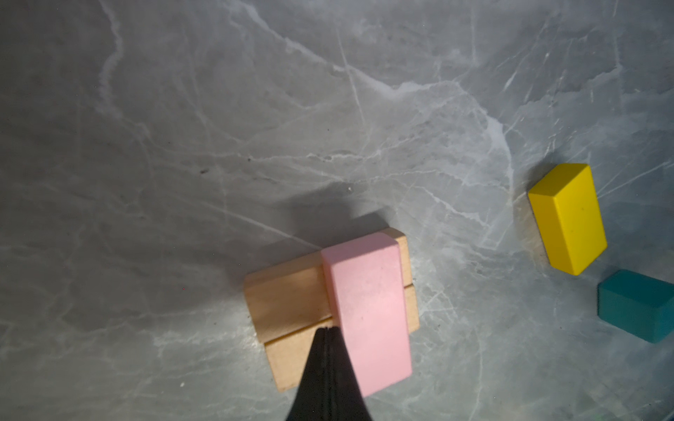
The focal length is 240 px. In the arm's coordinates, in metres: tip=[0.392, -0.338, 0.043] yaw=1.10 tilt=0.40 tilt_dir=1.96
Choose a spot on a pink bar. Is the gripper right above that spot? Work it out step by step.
Pink bar: pixel (361, 264)
Spot straight below the gripper: (319, 324)
Error right in the picture ~ 0.012 m
Error up in the picture ~ 0.031 m
Picture right, in the arm's axes = (cos(yaw), sin(yaw)) = (cos(1.10), sin(1.10)) = (0.454, 0.891)
Picture up, in the arm's axes = (-sin(yaw), cos(yaw)) = (-0.891, 0.454)
Move = error right * picture right + error up * picture up = 0.012 * (0.454, 0.891) + 0.031 * (-0.891, 0.454) = (-0.022, 0.025) m
Target = tip + move = (0.392, -0.338) + (-0.022, 0.025) = (0.370, -0.313) m
Length of the move = sqrt((-0.022)**2 + 0.025**2) = 0.033 m
Lined up (within 0.02 m)? 0.033 >= 0.02, so no
